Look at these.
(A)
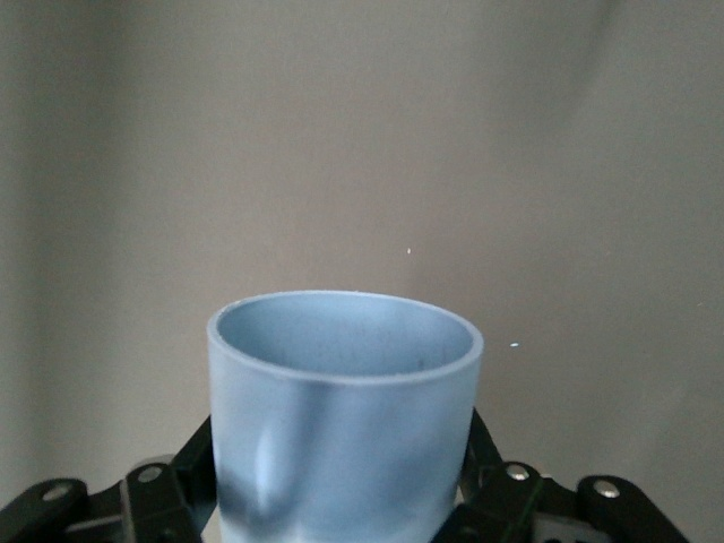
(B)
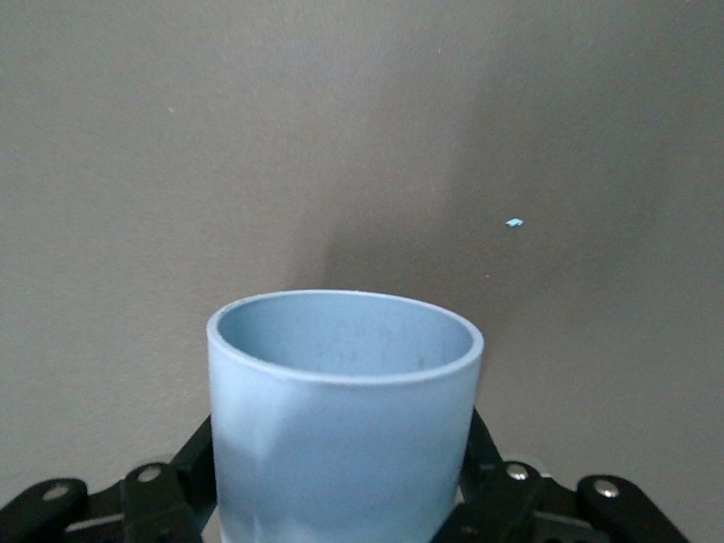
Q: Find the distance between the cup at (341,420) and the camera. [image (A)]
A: Its depth is about 9.8 centimeters.
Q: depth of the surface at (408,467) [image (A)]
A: About 10.6 centimeters.
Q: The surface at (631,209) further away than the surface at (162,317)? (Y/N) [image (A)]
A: N
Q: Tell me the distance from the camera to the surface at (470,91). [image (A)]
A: Its depth is about 38.5 centimeters.
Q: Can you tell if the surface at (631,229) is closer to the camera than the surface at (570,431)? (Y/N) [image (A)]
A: Y
